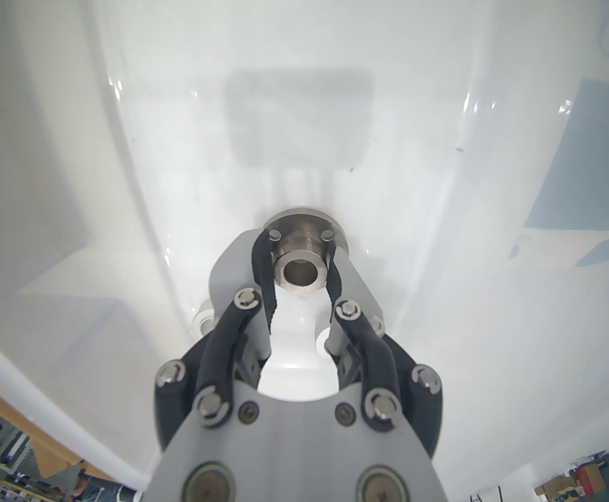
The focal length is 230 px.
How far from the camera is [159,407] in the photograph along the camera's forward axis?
64 millimetres

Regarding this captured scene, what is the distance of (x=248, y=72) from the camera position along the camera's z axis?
9.9 cm

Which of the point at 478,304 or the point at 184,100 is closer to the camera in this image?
the point at 184,100

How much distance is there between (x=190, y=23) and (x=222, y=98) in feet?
0.10

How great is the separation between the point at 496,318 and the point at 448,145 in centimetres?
14.2

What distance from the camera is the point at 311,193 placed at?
127 millimetres

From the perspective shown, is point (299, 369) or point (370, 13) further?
point (299, 369)

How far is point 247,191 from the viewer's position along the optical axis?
129 millimetres

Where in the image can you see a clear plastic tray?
[142, 141]

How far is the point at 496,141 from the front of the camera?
0.10 metres

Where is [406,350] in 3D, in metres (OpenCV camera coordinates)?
(0.095, 0.083, 0.193)

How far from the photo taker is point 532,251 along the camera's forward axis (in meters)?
0.14

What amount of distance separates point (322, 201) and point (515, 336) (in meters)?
0.20

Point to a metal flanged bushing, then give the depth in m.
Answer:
[300, 269], 0.131 m

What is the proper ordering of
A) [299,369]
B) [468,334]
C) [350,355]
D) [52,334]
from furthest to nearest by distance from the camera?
[299,369] > [468,334] > [52,334] > [350,355]

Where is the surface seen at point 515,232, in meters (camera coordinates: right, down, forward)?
(0.131, -0.013, 0.129)

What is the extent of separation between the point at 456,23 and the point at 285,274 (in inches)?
5.42

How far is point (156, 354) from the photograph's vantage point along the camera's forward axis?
217 millimetres

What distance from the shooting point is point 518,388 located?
0.22 m
